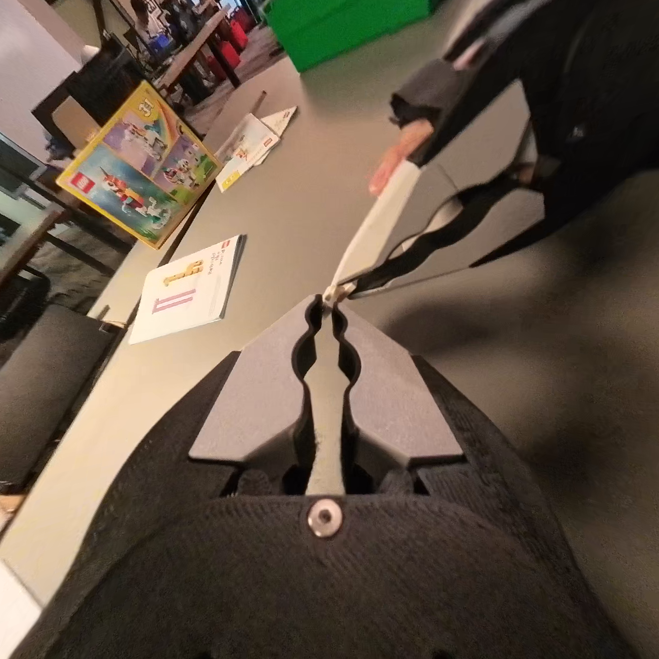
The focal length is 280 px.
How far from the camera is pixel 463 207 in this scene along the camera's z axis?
142mm

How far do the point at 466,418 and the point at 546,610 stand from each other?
38 millimetres

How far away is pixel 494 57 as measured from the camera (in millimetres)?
91

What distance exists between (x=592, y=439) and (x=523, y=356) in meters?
0.05

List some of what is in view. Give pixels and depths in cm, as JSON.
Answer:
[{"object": "yellow-edged box", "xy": [139, 167], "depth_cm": 42.1}, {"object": "white booklet", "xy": [189, 292], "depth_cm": 35.3}, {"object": "green bin", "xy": [342, 28], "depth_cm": 44.3}, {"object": "grey table", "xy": [303, 199], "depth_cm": 33.5}]

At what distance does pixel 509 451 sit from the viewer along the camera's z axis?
6.6 cm

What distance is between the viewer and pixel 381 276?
143 mm

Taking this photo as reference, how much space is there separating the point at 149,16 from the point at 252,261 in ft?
20.06

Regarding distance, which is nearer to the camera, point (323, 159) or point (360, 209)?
point (360, 209)

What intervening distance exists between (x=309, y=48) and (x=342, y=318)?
61.5 centimetres

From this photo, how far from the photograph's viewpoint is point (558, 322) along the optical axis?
154 millimetres

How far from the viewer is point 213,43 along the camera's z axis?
2.63 metres

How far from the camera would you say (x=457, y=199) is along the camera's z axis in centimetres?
14.7

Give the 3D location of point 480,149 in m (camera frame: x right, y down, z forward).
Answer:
(0.059, -0.071, 0.109)

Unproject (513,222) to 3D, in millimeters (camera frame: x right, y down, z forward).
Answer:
(89, -51, 133)

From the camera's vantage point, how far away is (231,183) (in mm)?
452

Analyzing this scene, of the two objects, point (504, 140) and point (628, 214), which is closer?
point (504, 140)

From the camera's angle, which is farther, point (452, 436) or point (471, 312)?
point (471, 312)
